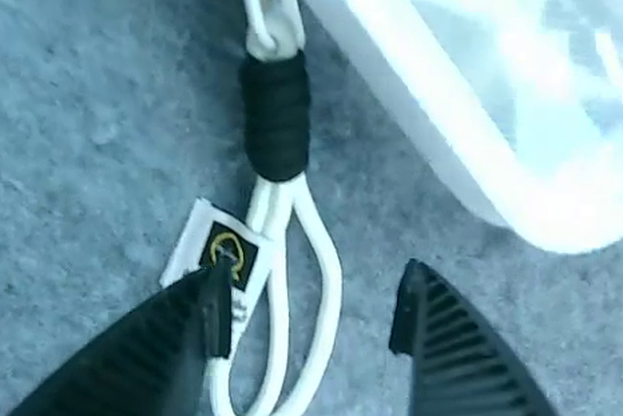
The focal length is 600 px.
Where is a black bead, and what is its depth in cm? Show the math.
Location: (274, 115)
Endpoints: (273, 62), (282, 181)
Span in pixels = sqrt((282 - 273)^2 + (181 - 62)^2) = 119 px
True span ≈ 3.1 cm
Distance from the camera = focal length * true span / span in pixels = 600 * 3.1 / 119 = 15.6 cm
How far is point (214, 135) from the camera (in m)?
0.169
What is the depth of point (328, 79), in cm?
16.8
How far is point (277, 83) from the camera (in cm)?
15.1
